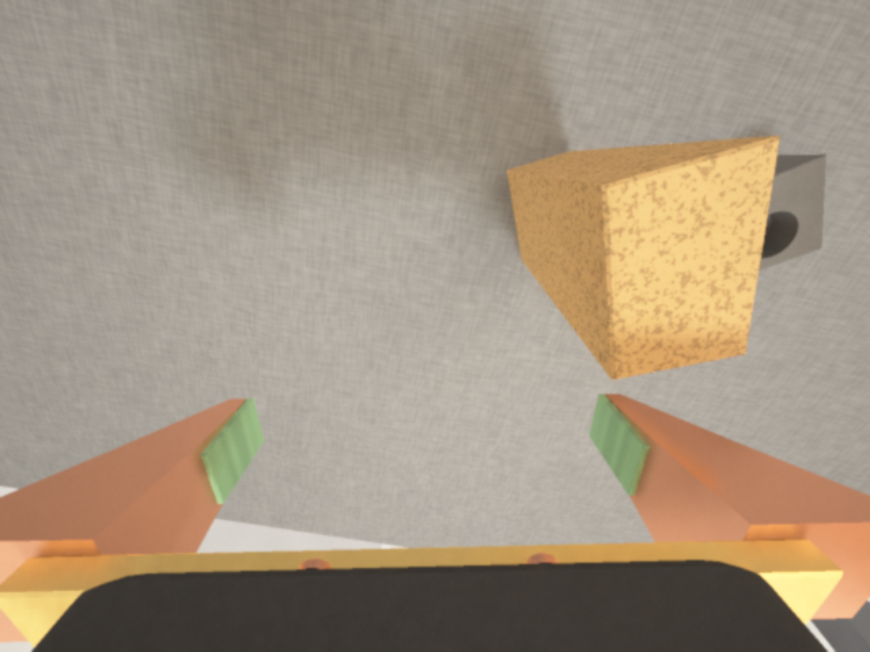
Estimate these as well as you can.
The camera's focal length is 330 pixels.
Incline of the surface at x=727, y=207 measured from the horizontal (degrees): 0
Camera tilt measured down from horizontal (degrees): 63
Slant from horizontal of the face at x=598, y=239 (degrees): 89
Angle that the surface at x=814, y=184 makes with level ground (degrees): 0
